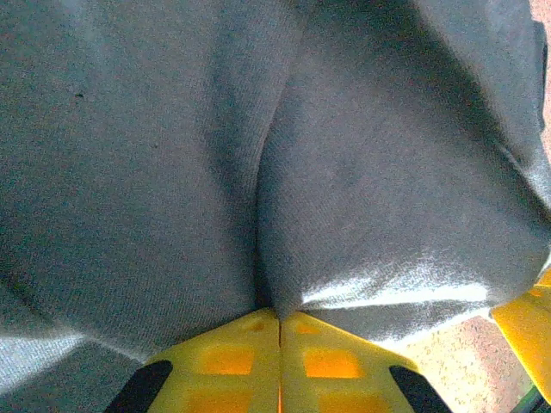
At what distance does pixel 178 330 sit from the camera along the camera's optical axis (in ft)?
0.268

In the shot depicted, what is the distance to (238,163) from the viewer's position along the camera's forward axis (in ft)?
0.277

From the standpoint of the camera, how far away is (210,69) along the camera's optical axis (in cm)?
8.5

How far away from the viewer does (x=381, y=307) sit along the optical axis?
0.111m

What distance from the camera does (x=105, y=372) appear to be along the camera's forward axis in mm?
88

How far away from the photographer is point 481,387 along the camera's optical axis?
9.51 inches

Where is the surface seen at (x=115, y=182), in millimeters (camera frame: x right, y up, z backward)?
(-38, 6, -80)

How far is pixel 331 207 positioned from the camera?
0.091 metres

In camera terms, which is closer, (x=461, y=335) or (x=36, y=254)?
(x=36, y=254)

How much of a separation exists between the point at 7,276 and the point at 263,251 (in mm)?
57

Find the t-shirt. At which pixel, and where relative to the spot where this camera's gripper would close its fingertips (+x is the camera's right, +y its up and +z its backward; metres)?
(362, 171), offset (0.025, 0.044, -0.007)

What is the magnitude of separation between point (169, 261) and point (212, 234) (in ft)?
0.041

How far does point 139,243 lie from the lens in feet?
0.270

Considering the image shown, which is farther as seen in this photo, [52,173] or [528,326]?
[528,326]

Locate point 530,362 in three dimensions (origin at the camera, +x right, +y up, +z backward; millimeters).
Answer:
(90, -55, -116)

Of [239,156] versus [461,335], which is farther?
[461,335]

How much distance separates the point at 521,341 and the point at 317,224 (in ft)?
0.313
